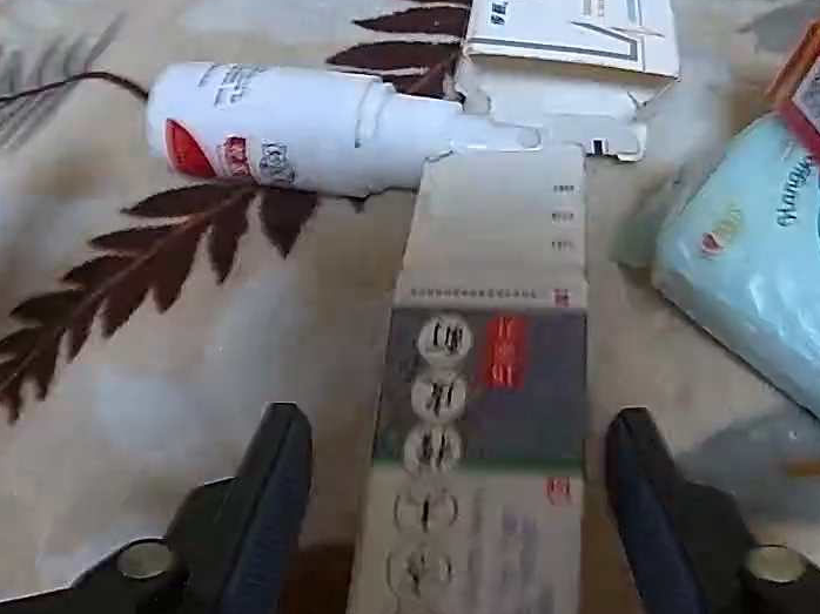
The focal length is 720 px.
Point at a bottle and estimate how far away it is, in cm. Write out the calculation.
Location: (281, 127)
Opposite edges: (333, 194), (350, 73)
Apparent size = √((350 - 333)² + (194 - 73)²) = 122 px
True size ≈ 3.0 cm
Depth = focal length · true size / apparent size = 720 · 3.0 / 122 = 17.7 cm
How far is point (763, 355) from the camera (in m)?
0.131
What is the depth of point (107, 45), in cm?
21.8
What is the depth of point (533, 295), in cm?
11.6
